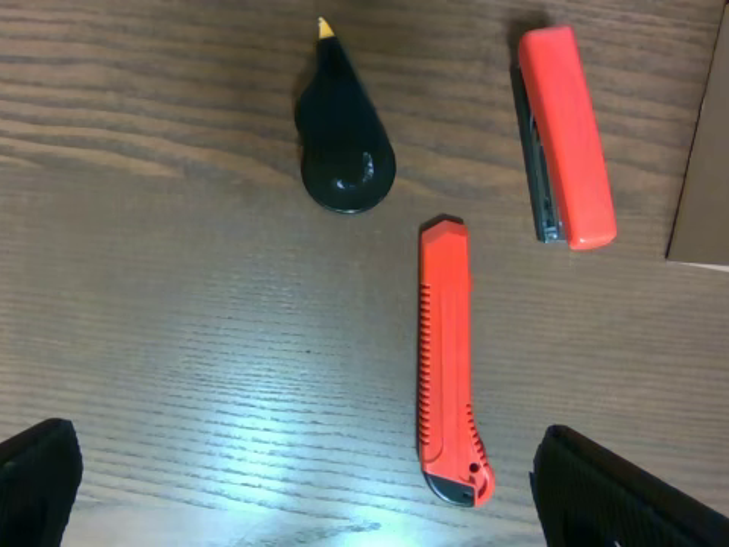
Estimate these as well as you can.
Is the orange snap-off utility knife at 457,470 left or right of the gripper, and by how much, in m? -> The sideways correction needed to align the end effector with the orange snap-off utility knife at 457,470 is 0.080 m right.
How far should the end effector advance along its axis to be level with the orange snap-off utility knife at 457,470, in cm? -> Along the gripper's pointing direction, the orange snap-off utility knife at 457,470 lies ahead of the fingertips by 11.3 cm.
